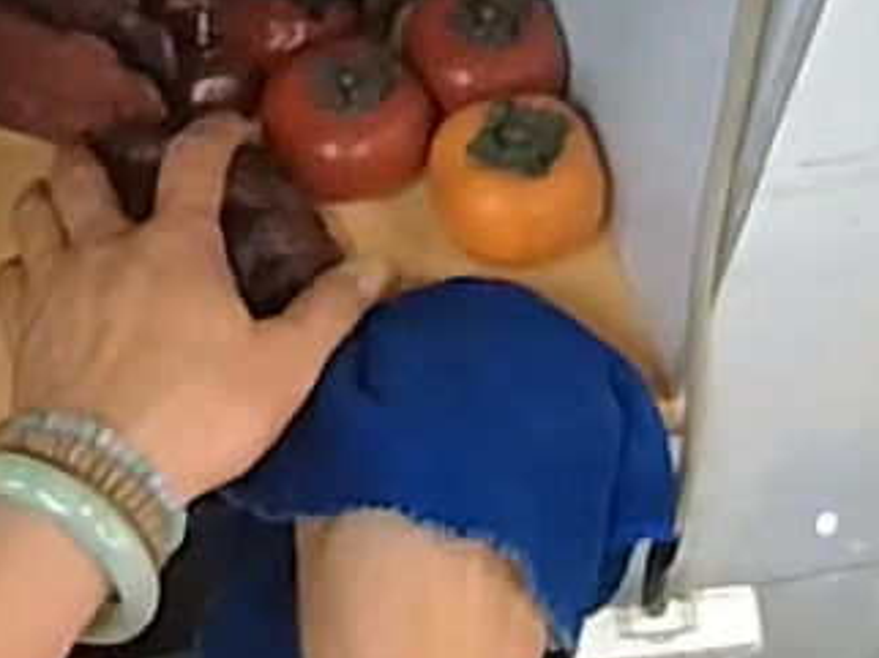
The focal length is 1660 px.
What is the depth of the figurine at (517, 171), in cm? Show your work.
Opposite edges: (426, 180), (609, 180)
Real size ≈ 6.3 cm
Size in the image = 609 − 426 = 183 px
Distance = focal length × real size ÷ size in the image = 1660 × 6.3 ÷ 183 = 57.1 cm
